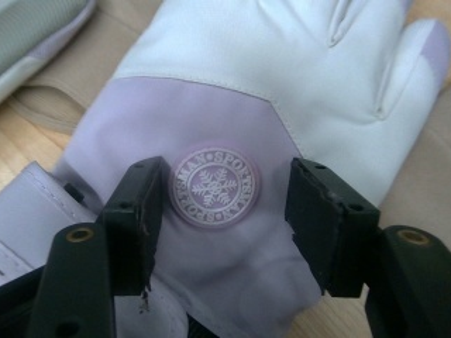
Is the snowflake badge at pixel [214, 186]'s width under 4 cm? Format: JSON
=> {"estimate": true}
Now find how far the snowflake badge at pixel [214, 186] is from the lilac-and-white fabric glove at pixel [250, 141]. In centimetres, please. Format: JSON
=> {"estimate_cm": 1.8}
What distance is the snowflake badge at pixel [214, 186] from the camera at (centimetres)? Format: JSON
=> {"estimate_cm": 9.2}
